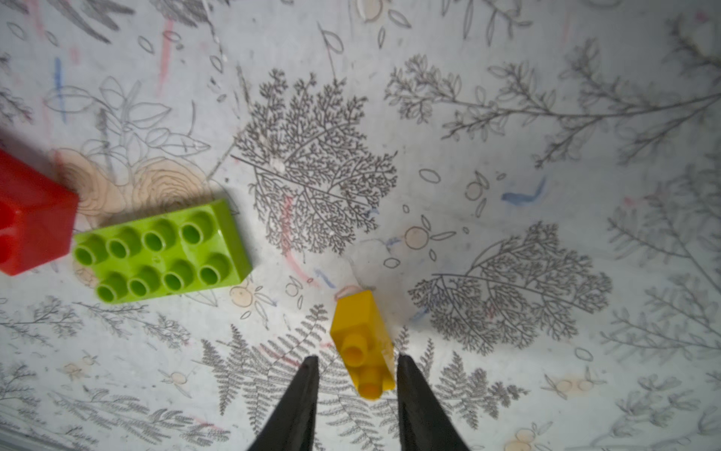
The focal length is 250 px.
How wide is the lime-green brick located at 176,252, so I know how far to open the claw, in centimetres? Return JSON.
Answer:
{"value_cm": 2.9}
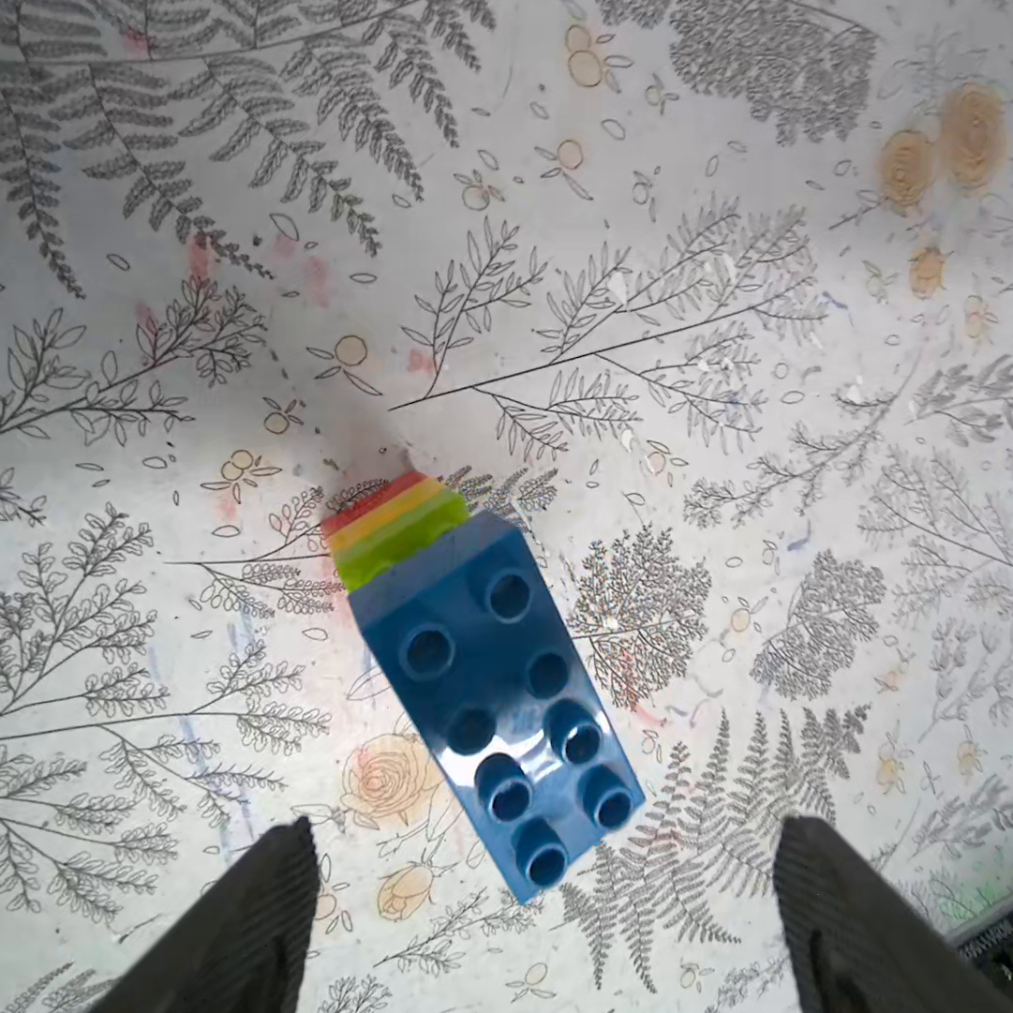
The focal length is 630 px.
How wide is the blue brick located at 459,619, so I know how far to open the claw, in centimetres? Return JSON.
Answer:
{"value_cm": 2.9}
